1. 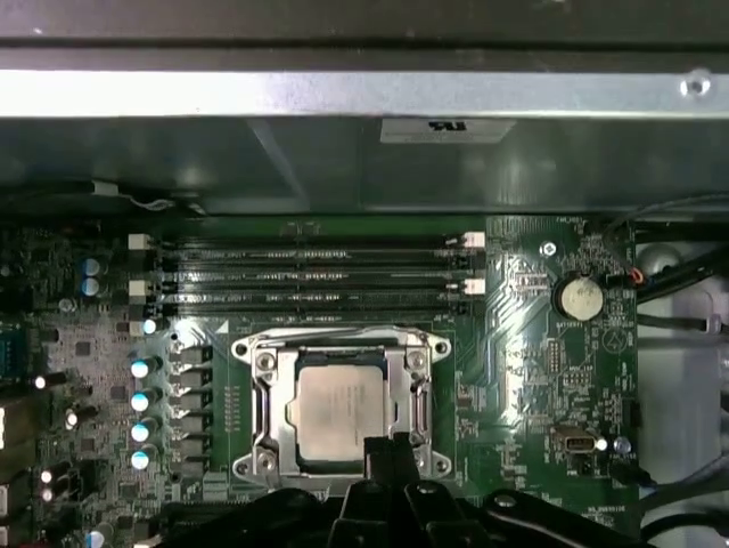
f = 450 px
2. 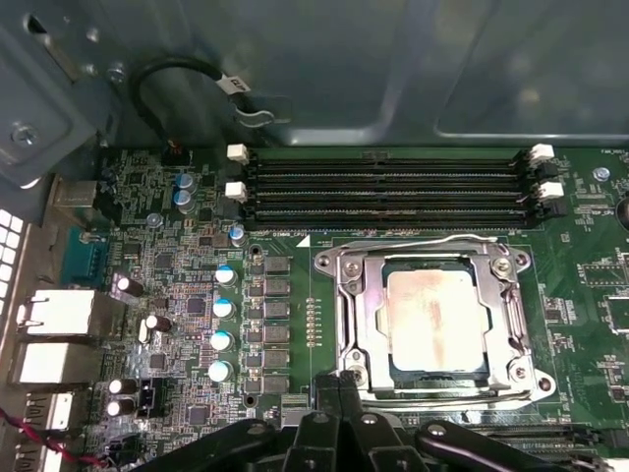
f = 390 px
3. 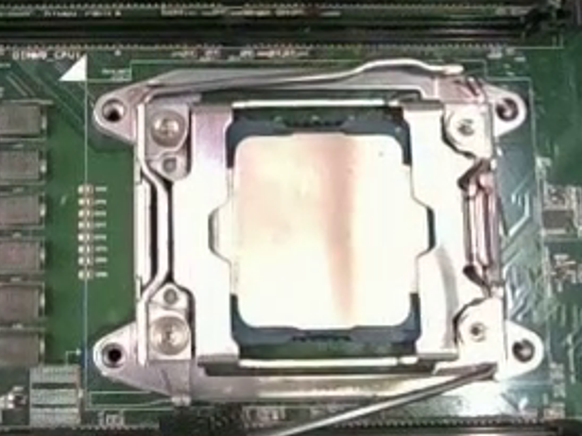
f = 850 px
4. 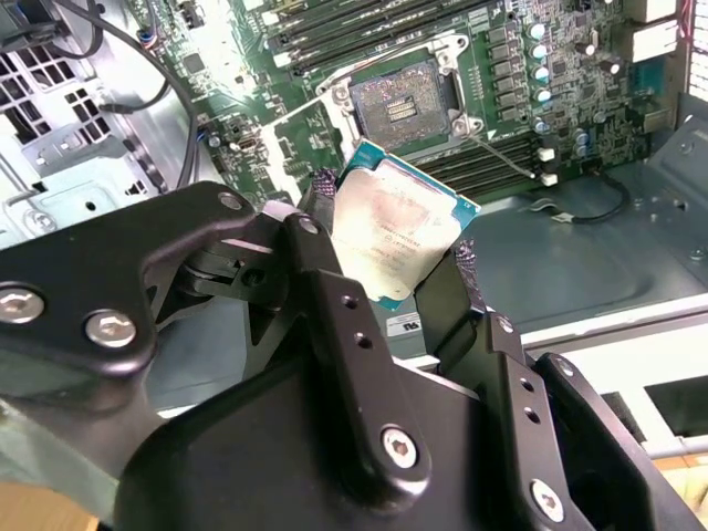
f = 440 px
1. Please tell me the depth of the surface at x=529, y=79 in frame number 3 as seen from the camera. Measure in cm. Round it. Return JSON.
{"estimate_cm": 21}
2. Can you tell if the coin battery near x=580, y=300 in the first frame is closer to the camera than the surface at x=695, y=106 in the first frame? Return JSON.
{"estimate": false}
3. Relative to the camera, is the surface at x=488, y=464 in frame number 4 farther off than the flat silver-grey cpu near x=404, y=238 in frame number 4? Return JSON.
{"estimate": false}
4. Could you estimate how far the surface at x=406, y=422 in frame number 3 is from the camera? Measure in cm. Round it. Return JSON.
{"estimate_cm": 20}
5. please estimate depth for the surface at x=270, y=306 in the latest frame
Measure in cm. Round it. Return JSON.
{"estimate_cm": 12}
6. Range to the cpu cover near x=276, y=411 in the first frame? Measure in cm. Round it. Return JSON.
{"estimate_cm": 21}
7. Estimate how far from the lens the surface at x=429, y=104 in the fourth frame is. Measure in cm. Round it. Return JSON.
{"estimate_cm": 30}
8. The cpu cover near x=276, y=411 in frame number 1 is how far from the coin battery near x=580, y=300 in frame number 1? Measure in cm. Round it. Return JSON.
{"estimate_cm": 15}
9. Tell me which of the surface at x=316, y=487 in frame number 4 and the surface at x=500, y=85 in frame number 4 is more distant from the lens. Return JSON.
{"estimate": "surface at x=500, y=85 in frame number 4"}
